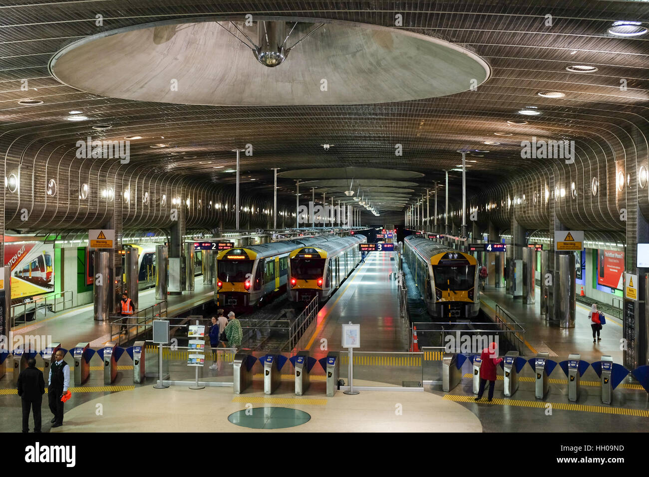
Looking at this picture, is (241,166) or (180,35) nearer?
(180,35)

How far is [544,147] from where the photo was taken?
1980 centimetres

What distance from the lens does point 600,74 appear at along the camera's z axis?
1032cm

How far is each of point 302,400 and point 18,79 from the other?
7979 mm

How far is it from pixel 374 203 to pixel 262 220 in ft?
83.4

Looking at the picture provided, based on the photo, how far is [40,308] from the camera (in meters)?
22.6

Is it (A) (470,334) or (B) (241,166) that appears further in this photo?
(B) (241,166)

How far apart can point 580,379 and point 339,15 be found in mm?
8952

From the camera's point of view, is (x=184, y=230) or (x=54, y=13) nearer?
(x=54, y=13)

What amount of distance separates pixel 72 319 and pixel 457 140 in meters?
15.5

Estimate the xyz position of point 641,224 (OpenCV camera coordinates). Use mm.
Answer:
(7687, -333, 14477)

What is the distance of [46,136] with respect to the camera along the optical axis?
1673 cm

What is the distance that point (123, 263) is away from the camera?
1124 inches

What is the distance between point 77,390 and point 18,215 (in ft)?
23.0

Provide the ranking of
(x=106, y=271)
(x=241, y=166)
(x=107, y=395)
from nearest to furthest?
(x=107, y=395) < (x=106, y=271) < (x=241, y=166)

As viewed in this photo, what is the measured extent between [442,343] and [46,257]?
625 inches

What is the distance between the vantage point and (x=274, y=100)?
45.6ft

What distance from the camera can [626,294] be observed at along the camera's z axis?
15000mm

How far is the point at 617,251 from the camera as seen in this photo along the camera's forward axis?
2252cm

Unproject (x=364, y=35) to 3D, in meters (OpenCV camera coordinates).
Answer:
(0.85, -4.29, 12.60)

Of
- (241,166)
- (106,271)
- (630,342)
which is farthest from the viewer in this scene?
(241,166)

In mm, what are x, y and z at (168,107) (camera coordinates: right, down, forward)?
(-3607, -3051, 13836)
